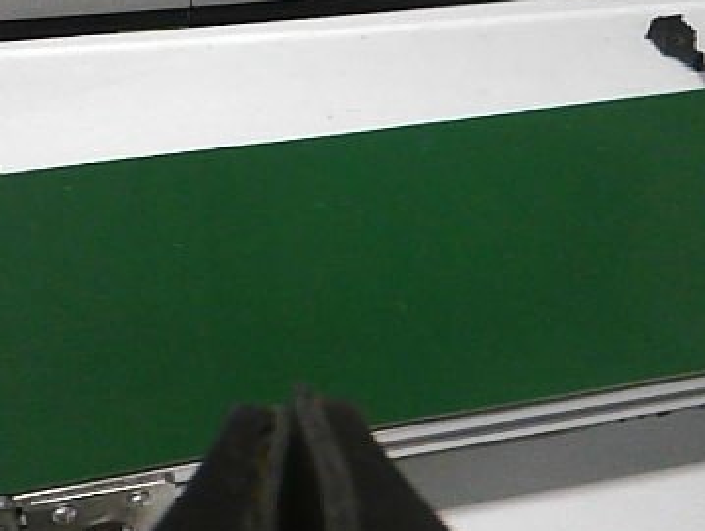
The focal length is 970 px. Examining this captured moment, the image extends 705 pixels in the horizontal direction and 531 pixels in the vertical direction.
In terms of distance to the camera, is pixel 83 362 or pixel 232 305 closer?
pixel 83 362

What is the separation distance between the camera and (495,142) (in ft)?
1.453

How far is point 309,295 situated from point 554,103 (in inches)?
10.30

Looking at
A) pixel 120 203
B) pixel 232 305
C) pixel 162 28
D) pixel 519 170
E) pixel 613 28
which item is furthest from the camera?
pixel 613 28

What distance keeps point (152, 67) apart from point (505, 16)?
0.748 ft

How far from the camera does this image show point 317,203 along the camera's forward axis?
0.408 metres

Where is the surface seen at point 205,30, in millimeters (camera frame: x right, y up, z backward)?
(-91, 144, -589)

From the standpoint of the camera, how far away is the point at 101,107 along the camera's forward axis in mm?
536

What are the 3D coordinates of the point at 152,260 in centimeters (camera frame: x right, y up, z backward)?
(-8.0, 0.2, -38.0)

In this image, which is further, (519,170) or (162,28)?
(162,28)

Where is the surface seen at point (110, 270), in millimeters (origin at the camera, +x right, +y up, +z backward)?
(-95, -2, -374)

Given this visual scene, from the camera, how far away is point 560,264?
1.308 ft

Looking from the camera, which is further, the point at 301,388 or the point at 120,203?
the point at 120,203

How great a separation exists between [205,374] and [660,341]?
0.173 metres

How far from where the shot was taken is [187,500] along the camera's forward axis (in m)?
0.089

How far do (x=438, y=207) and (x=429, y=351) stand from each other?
0.075m

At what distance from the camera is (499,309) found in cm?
38.1

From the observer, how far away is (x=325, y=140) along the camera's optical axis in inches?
17.03

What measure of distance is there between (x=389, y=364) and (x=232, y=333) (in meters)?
0.060

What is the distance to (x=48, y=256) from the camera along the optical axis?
0.375 meters

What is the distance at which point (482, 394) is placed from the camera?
35.5cm

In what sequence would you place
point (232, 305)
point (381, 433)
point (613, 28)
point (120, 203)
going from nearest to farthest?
point (381, 433)
point (232, 305)
point (120, 203)
point (613, 28)

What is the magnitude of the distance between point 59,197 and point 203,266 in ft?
0.232
